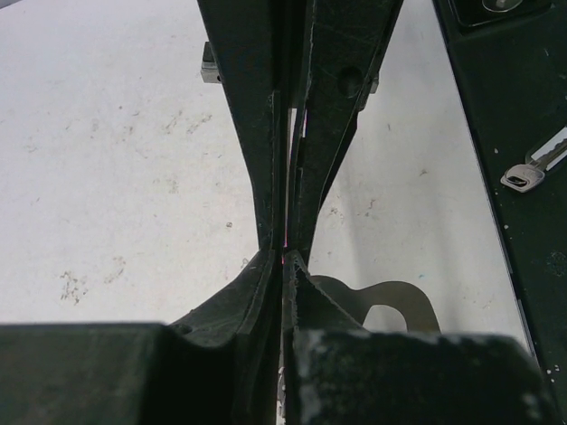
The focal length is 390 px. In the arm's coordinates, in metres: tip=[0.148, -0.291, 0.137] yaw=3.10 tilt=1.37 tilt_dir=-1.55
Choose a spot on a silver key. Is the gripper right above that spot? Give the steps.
Silver key: pixel (524, 176)
Going straight down, the gripper lands at: (347, 323)
Error right in the picture ≈ 0.124 m
Error up in the picture ≈ 0.087 m
Picture right, in the arm's axes = (cos(yaw), sin(yaw)) = (cos(3.10), sin(3.10)) = (-0.999, 0.042)
Picture up, in the arm's axes = (-sin(yaw), cos(yaw)) = (-0.042, -0.999)
Move = error right * picture right + error up * picture up = 0.124 * (-0.999, 0.042) + 0.087 * (-0.042, -0.999) = (-0.128, -0.082) m
Goal = tip + move = (0.148, -0.291) + (-0.128, -0.082) = (0.020, -0.373) m
Distance to move = sqrt((-0.128)^2 + (-0.082)^2) = 0.152 m
Lined up (within 0.02 m)? 0.152 >= 0.02, so no
